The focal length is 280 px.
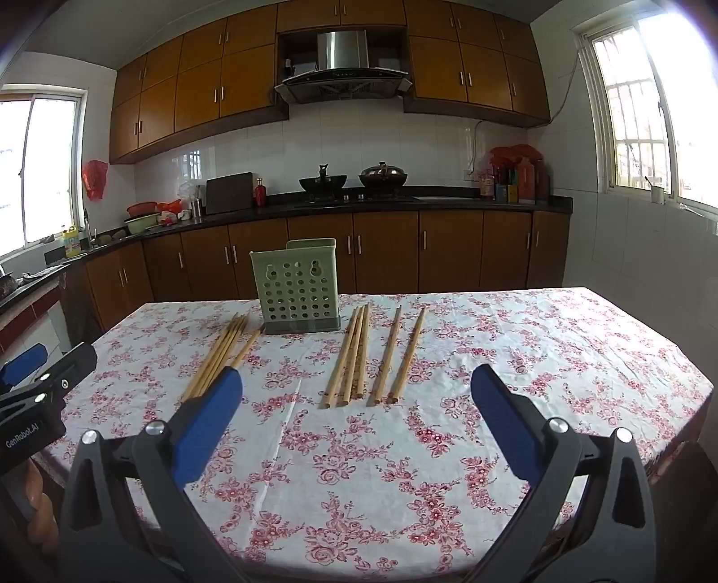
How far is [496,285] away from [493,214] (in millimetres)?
463

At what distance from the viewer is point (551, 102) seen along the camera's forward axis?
4.268 feet

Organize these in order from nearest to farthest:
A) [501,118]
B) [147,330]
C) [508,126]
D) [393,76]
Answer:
[147,330]
[393,76]
[501,118]
[508,126]

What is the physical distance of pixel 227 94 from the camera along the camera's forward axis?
1343 millimetres

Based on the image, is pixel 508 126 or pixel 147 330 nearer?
pixel 147 330

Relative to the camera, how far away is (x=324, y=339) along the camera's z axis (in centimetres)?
42.0

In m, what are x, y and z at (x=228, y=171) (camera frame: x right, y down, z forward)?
(-1.034, -0.963, 1.877)

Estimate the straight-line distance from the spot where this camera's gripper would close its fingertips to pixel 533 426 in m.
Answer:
0.083

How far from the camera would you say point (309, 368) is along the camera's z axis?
348 mm

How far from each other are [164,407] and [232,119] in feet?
6.345

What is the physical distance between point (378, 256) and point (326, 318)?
3.836 feet

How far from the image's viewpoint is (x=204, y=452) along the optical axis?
7.1 centimetres

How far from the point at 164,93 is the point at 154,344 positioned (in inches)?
83.41

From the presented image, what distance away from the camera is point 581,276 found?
141.2cm

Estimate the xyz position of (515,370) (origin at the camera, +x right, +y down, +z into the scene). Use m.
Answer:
(0.209, 0.103, 0.312)

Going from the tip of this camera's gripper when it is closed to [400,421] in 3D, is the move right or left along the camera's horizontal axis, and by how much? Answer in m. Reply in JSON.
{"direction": "right", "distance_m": 0.042}

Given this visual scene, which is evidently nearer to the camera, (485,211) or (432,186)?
(485,211)

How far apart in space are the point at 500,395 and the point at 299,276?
35.6 cm

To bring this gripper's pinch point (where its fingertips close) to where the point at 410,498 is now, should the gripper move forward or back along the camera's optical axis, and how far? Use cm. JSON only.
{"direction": "forward", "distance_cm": 4.4}

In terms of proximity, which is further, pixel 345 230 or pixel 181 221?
pixel 181 221

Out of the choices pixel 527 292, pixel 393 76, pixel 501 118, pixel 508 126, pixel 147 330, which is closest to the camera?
pixel 147 330

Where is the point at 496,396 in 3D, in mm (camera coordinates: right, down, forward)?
(51, 39, 88)

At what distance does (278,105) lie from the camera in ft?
4.855

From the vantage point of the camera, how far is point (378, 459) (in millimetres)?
215

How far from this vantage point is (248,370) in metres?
0.344

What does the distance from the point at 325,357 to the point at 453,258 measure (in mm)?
1382

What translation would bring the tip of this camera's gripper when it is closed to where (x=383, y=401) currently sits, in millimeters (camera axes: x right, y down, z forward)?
(27, 84, 159)
